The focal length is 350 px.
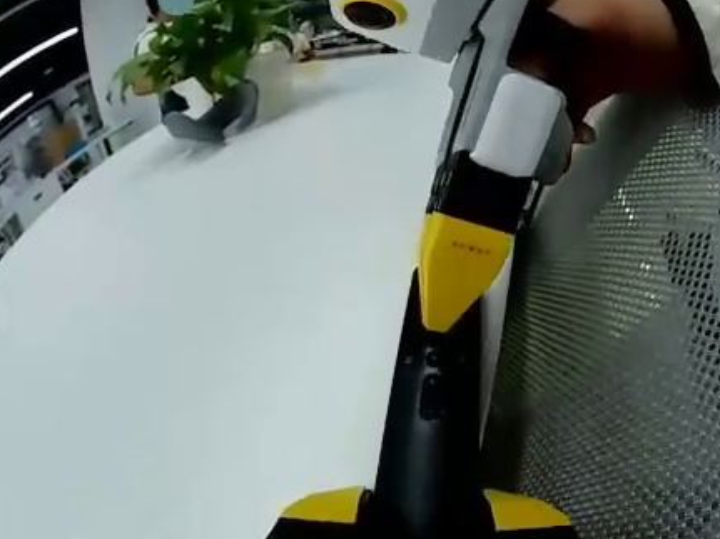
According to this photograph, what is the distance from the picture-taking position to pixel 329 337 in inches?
7.17

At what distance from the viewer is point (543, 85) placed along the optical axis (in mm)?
82

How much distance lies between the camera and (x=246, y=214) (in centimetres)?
30.6

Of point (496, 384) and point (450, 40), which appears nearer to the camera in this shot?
point (450, 40)

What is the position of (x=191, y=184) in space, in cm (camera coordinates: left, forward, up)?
(21.7, 40.5, 11.1)

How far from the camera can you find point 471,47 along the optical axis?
0.126 meters

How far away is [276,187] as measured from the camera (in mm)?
338

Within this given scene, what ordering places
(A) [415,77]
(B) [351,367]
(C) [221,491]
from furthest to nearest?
(A) [415,77] → (B) [351,367] → (C) [221,491]

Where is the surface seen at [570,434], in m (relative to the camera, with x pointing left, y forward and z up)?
(-0.077, 0.104, -0.061)

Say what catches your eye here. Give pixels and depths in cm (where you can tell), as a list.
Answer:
- plant (211,44)
- table (177,352): 19.3 cm

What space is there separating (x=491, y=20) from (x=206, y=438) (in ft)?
0.695

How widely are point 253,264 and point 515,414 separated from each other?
0.193 m

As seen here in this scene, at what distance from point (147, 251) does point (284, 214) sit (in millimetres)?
146

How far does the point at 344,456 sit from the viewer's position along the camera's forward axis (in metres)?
0.131

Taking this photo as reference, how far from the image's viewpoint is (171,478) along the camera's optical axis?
5.20 inches

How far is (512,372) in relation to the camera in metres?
0.146

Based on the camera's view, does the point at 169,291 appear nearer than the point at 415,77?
Yes

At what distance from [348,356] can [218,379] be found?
7.3 centimetres
